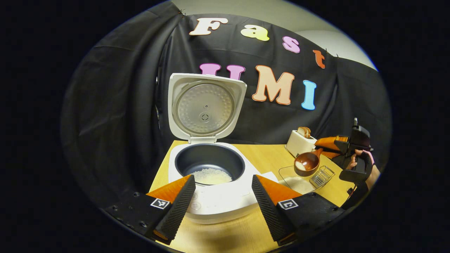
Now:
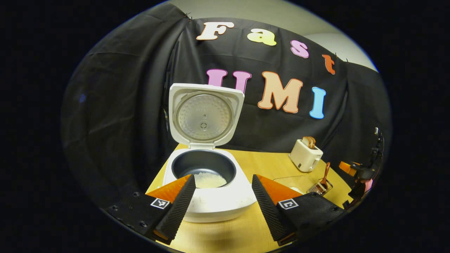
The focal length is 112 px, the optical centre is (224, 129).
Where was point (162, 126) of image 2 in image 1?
[154, 125]
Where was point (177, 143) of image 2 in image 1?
[173, 140]
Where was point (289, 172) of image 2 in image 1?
[289, 162]
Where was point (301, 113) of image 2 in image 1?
[294, 105]
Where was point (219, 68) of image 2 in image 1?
[213, 62]
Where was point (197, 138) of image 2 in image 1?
[197, 132]
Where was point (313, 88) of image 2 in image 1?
[304, 81]
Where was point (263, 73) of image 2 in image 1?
[257, 66]
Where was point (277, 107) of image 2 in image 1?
[271, 99]
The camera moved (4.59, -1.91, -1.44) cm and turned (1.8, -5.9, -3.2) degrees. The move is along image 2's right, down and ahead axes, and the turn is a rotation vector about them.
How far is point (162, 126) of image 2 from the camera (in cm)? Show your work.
In image 1: (154, 125)
Lens distortion: too large to triangulate
Depth by eye ≈ 67.6 cm
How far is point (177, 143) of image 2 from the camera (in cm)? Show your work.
In image 1: (173, 140)
Lens distortion: too large to triangulate
Depth by eye ≈ 73.6 cm
